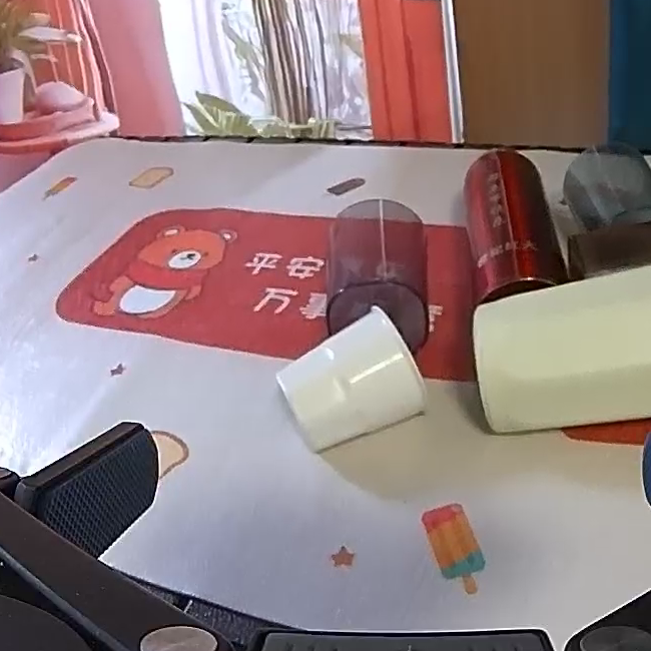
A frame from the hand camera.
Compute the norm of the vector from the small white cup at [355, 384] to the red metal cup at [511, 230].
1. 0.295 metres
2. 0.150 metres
2.

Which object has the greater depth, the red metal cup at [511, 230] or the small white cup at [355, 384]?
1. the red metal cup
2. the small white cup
1.

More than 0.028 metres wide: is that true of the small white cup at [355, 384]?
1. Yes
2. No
1.

